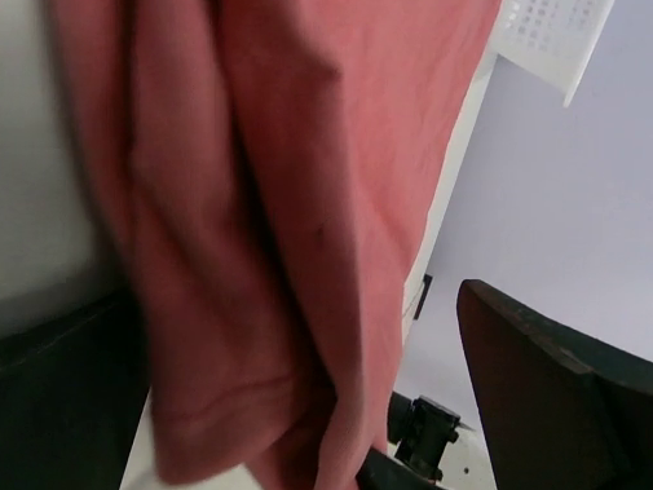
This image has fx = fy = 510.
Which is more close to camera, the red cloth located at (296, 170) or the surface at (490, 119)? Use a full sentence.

Looking at the red cloth located at (296, 170) and the surface at (490, 119), the camera sits closer to the red cloth located at (296, 170).

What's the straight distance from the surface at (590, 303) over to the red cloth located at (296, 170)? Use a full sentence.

The surface at (590, 303) and the red cloth located at (296, 170) are 0.844 m apart.

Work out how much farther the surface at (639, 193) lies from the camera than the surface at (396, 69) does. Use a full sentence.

From the viewpoint, the surface at (639, 193) is farther than the surface at (396, 69) by approximately 0.554 m.

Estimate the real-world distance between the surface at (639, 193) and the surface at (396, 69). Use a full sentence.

distance from the surface at (639, 193) to the surface at (396, 69) is roughly 0.705 m

